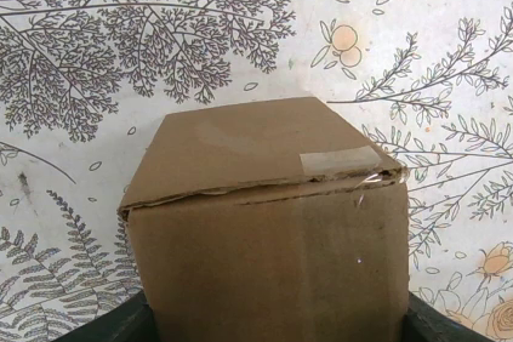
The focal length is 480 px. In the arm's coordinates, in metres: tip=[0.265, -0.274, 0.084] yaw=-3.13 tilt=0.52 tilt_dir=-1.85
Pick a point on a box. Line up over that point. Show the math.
Box: at (264, 211)
Where the gripper would land: (282, 286)
Offset right in the image: about -0.009 m
Offset up in the image: about 0.038 m
Image right, in the arm's axes = (cos(yaw), sin(yaw)) = (cos(-3.13), sin(-3.13)) = (-1.000, -0.012)
Image up, in the arm's axes = (-sin(yaw), cos(yaw)) = (0.012, -1.000)
Move = offset right * image right + offset up * image up = -0.009 * (-1.000, -0.012) + 0.038 * (0.012, -1.000) = (0.009, -0.038) m
Goal = tip + move = (0.265, -0.274) + (0.009, -0.038) = (0.274, -0.312) m
Length of the move = sqrt(0.009^2 + (-0.038)^2) = 0.039 m
Already lined up (within 0.02 m)? 0.039 >= 0.02, so no
